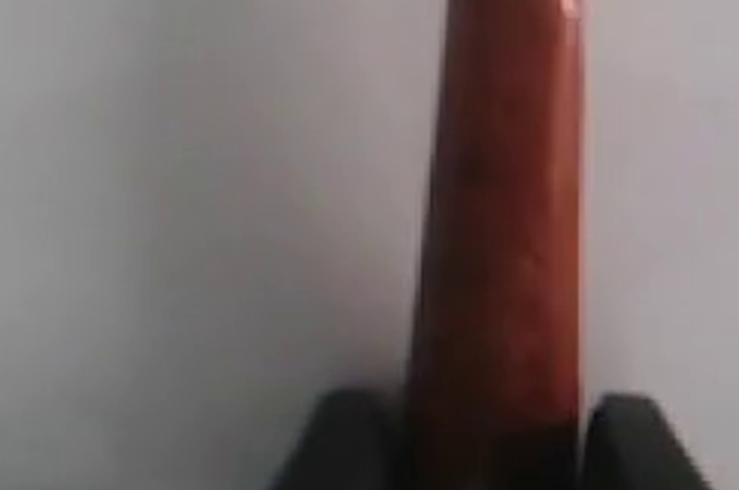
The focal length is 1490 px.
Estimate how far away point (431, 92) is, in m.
0.118
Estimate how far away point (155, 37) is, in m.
0.114
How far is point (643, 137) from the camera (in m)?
0.121
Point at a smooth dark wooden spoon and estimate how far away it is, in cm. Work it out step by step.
Pixel: (492, 400)
Edge pixels: (437, 132), (579, 138)
Apparent size = sqrt((579 - 437)**2 + (138 - 132)**2) = 142 px
Real size ~ 1.0 cm
Depth = focal length * real size / apparent size = 1490 * 1.0 / 142 = 10.5 cm
